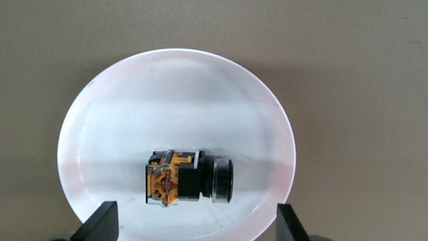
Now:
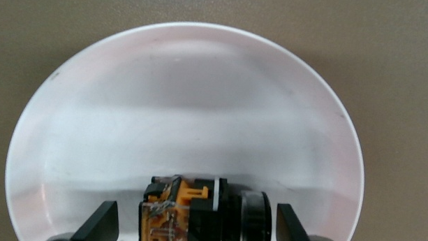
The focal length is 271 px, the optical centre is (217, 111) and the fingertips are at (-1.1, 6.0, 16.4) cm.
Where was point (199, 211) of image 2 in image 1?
[185, 169]
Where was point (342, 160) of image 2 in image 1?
[282, 137]
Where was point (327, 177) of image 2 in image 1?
[273, 150]
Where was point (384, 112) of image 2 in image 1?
[312, 103]
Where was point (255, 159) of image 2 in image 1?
[223, 137]
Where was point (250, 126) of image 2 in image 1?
[219, 114]
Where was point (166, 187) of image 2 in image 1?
[163, 157]
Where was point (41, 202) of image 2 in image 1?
[78, 170]
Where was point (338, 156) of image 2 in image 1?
[279, 135]
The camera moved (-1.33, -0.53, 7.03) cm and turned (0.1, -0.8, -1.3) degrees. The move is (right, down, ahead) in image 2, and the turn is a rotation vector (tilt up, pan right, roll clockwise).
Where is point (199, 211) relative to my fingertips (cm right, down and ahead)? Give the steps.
Same point in image 1: (185, 169)
Lens distortion: small
With the camera's turn undone = (185, 169) rotated by (-0.1, 0.8, 1.3) degrees = (188, 169)
Shift in y = 169 - 211 = -42 px
Pixels from centre = 169 - 111 = 58 px
Depth = (focal length · move down - pixels from centre · move ahead) / shift = (271 · (-0.53) - 58 · 7.03) / (-42) = (-143.63 - 407.74) / (-42) = -551.37 / (-42) = 13.1 cm
Right of the camera = (x - centre x) · depth / focal length = (199 - 217) · 13.1 / 271 = -0.9 cm
Down from the camera = (y - centre y) · depth / focal length = (211 - 111) · 13.1 / 271 = 4.8 cm
From the fingertips = (right, down, depth) - fingertips = (-0.9, 4.8, 13.1) - (-1.1, 6.0, 16.4) = (0.2, -1.2, -3.3) cm
Would the fingertips close on that exact spot? maybe
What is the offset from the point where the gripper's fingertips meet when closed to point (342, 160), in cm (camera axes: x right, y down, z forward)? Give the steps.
Same point in image 1: (282, 137)
Lens distortion: small
With the camera's turn undone = (282, 137) rotated by (-0.1, 0.8, 1.3) degrees = (285, 139)
Shift in x = 285 - 342 = -57 px
Pixels from centre = 285 - 217 = 68 px
Depth = (focal length · move right - pixels from centre · move ahead) / shift = (271 · (-1.33) - 68 · 7.03) / (-57) = (-360.43 - 478.04) / (-57) = -838.47 / (-57) = 14.7 cm
Right of the camera = (x - centre x) · depth / focal length = (342 - 217) · 14.7 / 271 = 6.8 cm
Down from the camera = (y - centre y) · depth / focal length = (160 - 111) · 14.7 / 271 = 2.7 cm
From the fingertips = (right, down, depth) - fingertips = (6.8, 2.7, 14.7) - (-1.1, 6.0, 16.4) = (7.9, -3.3, -1.7) cm
Would the fingertips close on that exact spot? no
